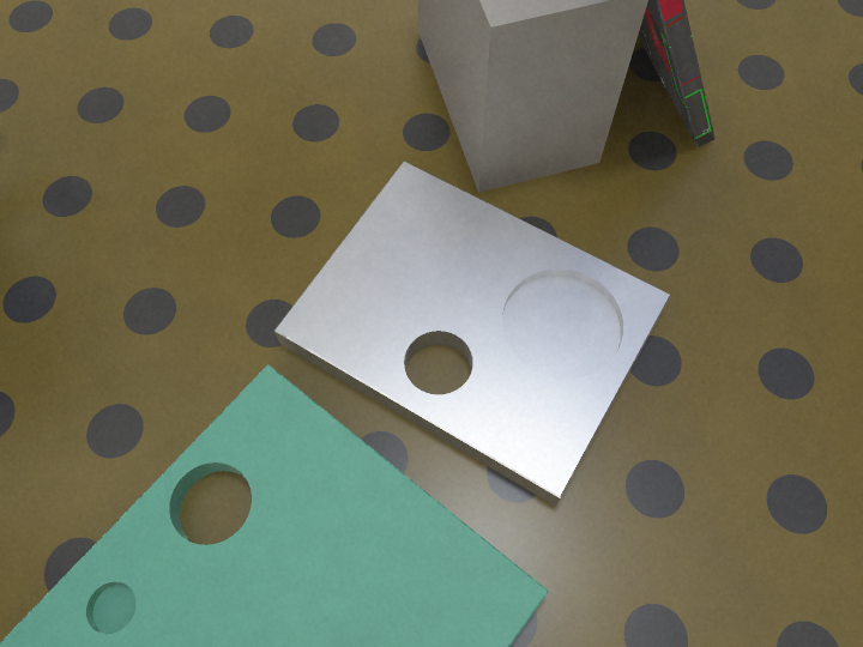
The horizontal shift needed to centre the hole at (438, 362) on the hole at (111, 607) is 123 mm.
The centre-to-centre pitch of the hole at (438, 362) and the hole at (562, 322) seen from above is 45 mm.
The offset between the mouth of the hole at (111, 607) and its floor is 5 mm.
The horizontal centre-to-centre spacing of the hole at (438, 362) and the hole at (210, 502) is 85 mm.
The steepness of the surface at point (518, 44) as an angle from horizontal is 90°.
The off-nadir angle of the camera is 25°.
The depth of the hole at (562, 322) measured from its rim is 5 mm.
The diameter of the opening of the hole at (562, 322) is 41 mm.
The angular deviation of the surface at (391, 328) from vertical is 90°.
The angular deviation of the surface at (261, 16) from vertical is 90°.
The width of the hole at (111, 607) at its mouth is 15 mm.
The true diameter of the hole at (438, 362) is 23 mm.
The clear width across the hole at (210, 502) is 25 mm.
